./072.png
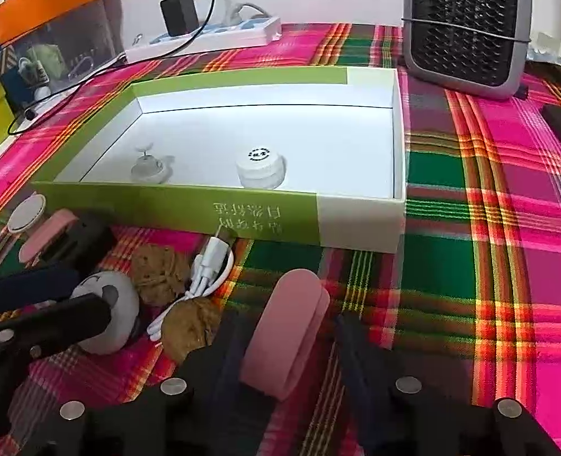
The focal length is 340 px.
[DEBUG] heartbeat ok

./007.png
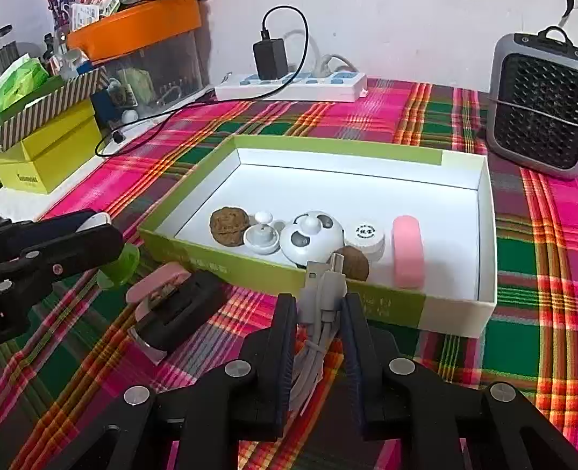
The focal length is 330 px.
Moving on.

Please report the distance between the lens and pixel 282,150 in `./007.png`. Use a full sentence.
Looking through the camera, pixel 282,150 in `./007.png` is about 0.311 m away.
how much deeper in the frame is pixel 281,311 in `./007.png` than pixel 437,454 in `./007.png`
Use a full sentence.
Behind pixel 437,454 in `./007.png`, at a greater camera distance, sits pixel 281,311 in `./007.png`, by 0.060 m.
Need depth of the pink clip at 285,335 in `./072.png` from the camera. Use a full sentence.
The distance between the lens and the pink clip at 285,335 in `./072.png` is 0.117 m.
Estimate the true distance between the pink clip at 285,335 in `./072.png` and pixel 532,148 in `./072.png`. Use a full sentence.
The 3D distance between the pink clip at 285,335 in `./072.png` and pixel 532,148 in `./072.png` comes to 0.232 m.
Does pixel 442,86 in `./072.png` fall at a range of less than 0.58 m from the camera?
yes
